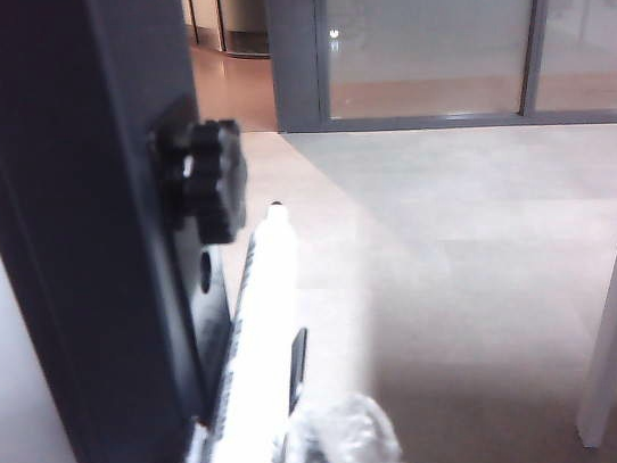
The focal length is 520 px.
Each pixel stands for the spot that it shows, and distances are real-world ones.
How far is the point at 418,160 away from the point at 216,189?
2505 mm

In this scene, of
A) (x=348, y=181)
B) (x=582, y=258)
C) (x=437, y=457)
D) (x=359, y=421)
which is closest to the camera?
(x=359, y=421)

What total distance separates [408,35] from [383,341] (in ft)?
6.047

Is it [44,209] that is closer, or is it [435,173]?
[44,209]

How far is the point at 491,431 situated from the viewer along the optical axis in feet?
3.736

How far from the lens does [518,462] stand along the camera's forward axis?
3.515 feet

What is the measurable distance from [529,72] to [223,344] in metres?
2.984

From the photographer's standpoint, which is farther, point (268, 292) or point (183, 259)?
point (268, 292)

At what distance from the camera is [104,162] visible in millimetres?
76

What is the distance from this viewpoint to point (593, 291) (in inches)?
60.99

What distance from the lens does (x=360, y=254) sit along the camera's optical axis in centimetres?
179.5

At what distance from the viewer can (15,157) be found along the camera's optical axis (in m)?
0.078

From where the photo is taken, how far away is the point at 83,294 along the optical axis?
3.51 inches

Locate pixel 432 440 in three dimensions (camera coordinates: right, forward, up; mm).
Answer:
(264, 1128, -449)

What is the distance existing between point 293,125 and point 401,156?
2.209 feet

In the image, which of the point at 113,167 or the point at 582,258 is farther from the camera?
the point at 582,258

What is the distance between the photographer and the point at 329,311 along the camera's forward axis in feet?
5.031

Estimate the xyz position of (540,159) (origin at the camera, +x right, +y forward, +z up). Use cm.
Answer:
(108.3, 245.1, 33.6)

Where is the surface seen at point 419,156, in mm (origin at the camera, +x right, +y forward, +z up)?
(548, 2566, 372)

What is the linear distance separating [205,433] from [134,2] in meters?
0.076

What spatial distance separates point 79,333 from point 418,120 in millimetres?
2906

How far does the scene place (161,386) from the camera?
98 millimetres

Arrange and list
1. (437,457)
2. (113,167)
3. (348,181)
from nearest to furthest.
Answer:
(113,167) < (437,457) < (348,181)
